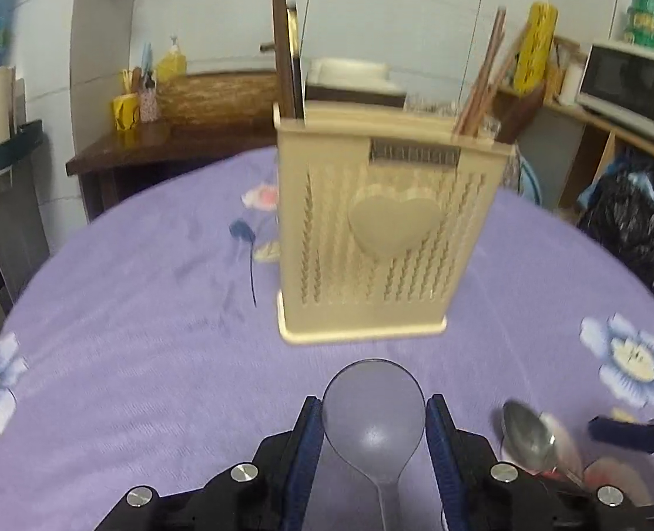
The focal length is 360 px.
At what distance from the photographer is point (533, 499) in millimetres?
55

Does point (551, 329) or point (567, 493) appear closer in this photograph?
point (567, 493)

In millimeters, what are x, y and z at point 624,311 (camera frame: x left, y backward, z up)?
(-351, -319, -43)

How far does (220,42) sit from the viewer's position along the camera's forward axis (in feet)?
3.264

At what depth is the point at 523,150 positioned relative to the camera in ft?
4.091

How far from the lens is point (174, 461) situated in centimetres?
17.2

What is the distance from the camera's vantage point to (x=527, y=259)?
388 millimetres

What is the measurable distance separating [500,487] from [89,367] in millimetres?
270

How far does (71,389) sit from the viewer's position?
0.201 m

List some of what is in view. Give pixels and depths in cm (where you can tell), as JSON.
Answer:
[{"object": "cream utensil holder", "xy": [381, 225], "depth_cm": 21.1}, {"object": "clear plastic spoon", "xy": [375, 425]}]

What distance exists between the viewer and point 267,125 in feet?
2.779

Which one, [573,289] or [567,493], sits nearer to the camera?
[567,493]

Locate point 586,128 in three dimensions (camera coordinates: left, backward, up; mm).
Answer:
(-806, -887, 481)

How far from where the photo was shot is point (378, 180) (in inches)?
7.65

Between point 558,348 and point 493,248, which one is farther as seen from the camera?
point 493,248

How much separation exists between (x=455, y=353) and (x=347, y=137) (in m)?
0.179

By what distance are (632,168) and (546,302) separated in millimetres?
664

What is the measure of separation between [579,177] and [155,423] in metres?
1.265
